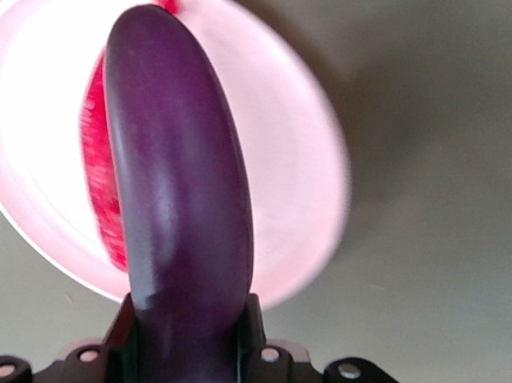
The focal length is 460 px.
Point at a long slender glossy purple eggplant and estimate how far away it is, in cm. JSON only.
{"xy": [174, 142], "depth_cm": 12.0}
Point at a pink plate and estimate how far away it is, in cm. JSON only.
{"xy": [33, 51], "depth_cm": 21.9}
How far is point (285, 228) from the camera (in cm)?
24.2
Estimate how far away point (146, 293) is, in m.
0.13
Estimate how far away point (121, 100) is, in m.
0.12
